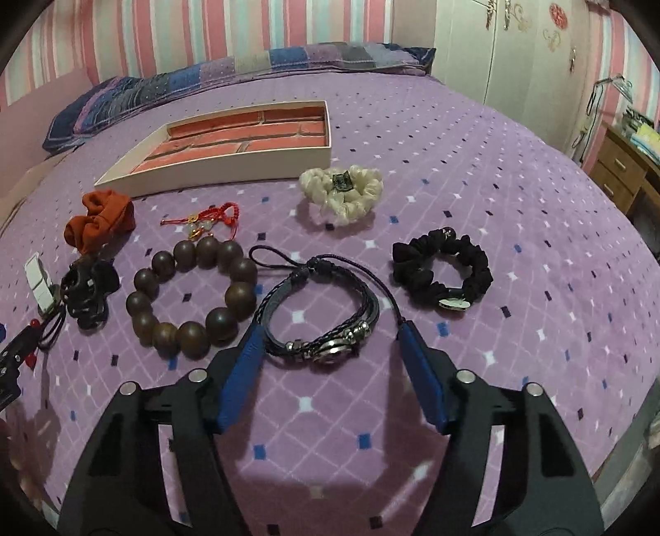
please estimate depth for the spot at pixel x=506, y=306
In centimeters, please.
The depth is 14.1 centimeters.
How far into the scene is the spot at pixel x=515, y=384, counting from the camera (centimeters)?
Roughly 10.9 centimeters from the viewpoint.
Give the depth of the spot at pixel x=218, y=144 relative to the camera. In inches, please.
The camera is 13.4 inches from the spot at pixel x=218, y=144.
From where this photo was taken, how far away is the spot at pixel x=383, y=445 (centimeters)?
Looks like 10.0 centimeters.
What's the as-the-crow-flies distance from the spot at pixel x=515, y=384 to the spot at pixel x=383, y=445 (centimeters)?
Approximately 8.6 centimeters.
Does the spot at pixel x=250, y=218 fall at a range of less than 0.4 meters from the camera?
yep
